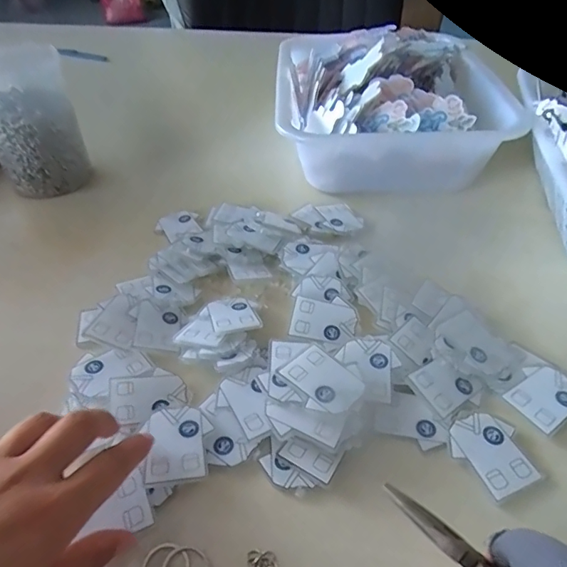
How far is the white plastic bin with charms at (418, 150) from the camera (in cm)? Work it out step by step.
Edges: (274, 115), (530, 115)
Real size ≈ 31.2 cm
Size in the image = 530 − 274 = 256 px
Focal length ≈ 470 px
Depth = focal length × real size ÷ size in the image = 470 × 31.2 ÷ 256 = 57.3 cm
